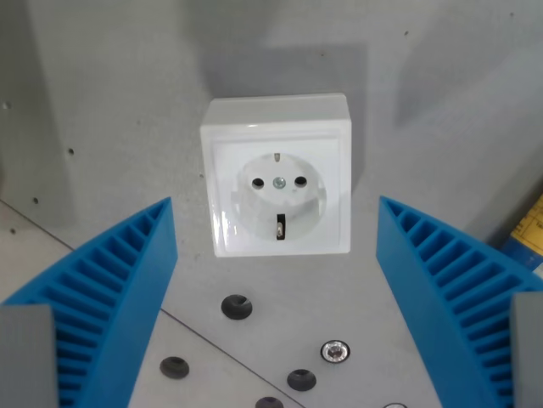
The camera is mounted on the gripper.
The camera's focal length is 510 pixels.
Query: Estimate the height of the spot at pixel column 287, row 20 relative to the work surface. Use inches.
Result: 0
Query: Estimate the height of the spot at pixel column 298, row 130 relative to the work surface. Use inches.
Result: 2
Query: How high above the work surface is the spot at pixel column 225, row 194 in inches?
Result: 2
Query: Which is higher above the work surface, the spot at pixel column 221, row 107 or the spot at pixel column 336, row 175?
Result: spot at pixel column 336, row 175
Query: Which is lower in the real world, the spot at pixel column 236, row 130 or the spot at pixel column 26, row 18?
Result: spot at pixel column 26, row 18
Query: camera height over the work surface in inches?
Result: 10
